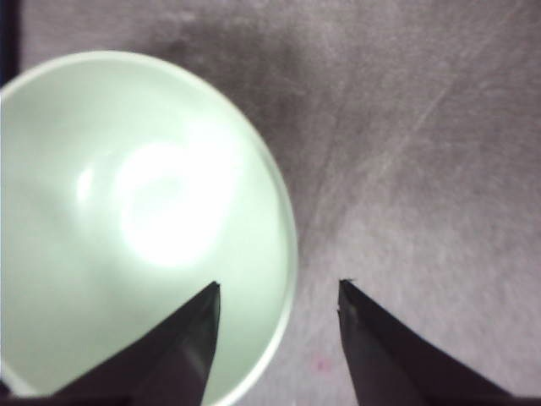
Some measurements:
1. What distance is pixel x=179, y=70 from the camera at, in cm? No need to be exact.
13 centimetres
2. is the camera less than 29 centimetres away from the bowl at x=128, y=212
Yes
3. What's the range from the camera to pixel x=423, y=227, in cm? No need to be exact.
17 centimetres
